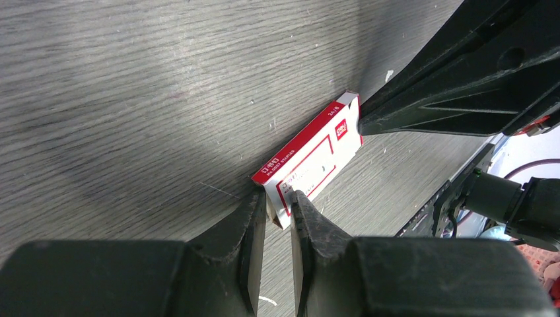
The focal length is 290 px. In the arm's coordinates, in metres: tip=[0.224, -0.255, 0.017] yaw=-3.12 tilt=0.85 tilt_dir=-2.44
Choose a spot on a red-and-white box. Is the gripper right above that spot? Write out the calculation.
Red-and-white box: pixel (304, 166)
Spot straight below the gripper: (275, 194)
Error right in the picture: about 0.015 m
Error up in the picture: about 0.014 m
Picture right, in the arm's axes = (cos(yaw), sin(yaw)) = (cos(-3.12), sin(-3.12)) = (-1.000, -0.022)
Picture up, in the arm's axes = (-sin(yaw), cos(yaw)) = (0.022, -1.000)
Move = error right * picture right + error up * picture up = 0.015 * (-1.000, -0.022) + 0.014 * (0.022, -1.000) = (-0.015, -0.014) m
New position = tip + move = (0.224, -0.255) + (-0.015, -0.014) = (0.209, -0.269) m
Length of the move = sqrt((-0.015)^2 + (-0.014)^2) = 0.021 m
Lined up (within 0.02 m)? 0.021 >= 0.02, so no
